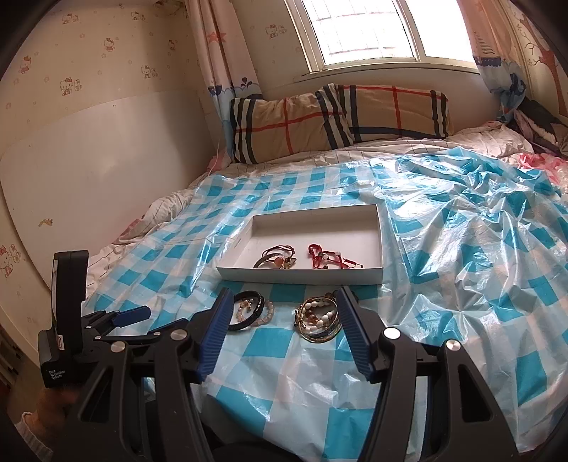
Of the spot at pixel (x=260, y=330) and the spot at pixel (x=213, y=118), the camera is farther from the spot at pixel (x=213, y=118).
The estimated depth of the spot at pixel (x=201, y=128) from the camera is 1260 mm.
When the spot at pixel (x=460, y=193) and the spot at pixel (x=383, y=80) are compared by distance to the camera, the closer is the spot at pixel (x=460, y=193).
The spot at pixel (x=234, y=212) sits 686 mm from the camera.
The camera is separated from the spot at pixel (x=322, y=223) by 474 mm.
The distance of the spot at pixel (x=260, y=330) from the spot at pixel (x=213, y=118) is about 1443 mm.
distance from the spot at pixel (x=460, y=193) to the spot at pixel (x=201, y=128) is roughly 1459 mm
